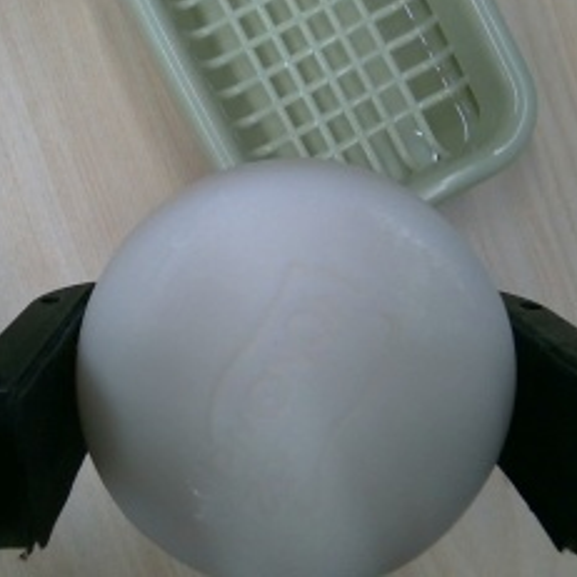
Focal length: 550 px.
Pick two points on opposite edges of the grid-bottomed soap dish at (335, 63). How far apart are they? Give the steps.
Real span ~ 9.3 cm
Edge pixels: (178, 89), (530, 89)
Span in pixels = 530 - 178 = 352 px
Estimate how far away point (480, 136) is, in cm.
14.9
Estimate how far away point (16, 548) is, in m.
0.070
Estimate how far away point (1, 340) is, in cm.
7.5
